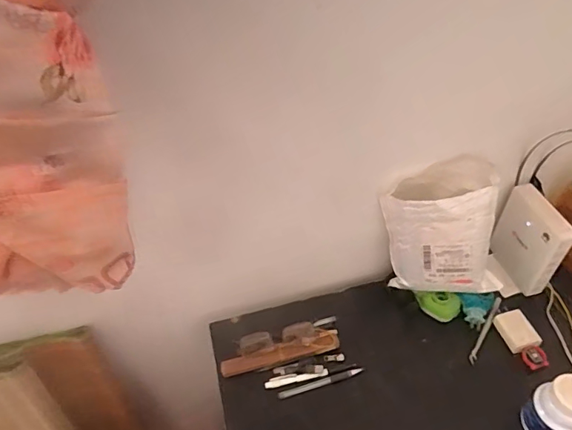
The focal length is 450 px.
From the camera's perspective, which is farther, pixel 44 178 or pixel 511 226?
pixel 511 226

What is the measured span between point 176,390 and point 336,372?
339 millimetres

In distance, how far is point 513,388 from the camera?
0.667m

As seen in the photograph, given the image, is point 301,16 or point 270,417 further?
point 270,417

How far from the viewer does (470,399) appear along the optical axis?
0.664 metres

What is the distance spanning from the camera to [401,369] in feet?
2.314

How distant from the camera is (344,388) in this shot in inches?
26.95

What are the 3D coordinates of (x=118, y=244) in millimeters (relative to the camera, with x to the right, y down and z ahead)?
(-158, 28, 421)

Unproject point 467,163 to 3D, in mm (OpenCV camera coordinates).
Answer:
(274, -78, 673)

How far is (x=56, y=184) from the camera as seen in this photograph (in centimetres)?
35.4

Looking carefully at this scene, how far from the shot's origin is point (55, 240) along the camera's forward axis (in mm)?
376

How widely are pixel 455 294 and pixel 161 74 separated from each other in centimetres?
57.1

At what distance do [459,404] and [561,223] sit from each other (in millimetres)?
317

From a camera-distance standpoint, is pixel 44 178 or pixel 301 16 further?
pixel 301 16

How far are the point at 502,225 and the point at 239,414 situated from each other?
1.751ft

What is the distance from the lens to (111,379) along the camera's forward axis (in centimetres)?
82.5

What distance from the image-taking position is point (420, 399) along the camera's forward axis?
2.205 feet

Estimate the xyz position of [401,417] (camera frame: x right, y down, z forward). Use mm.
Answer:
(170, 297, 654)

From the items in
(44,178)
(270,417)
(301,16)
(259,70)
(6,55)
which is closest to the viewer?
(6,55)

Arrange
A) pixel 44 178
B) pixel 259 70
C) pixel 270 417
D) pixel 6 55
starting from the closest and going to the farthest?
pixel 6 55, pixel 44 178, pixel 259 70, pixel 270 417

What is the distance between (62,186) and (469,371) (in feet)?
2.071

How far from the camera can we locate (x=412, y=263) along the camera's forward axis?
0.727 meters

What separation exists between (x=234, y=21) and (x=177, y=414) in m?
0.739
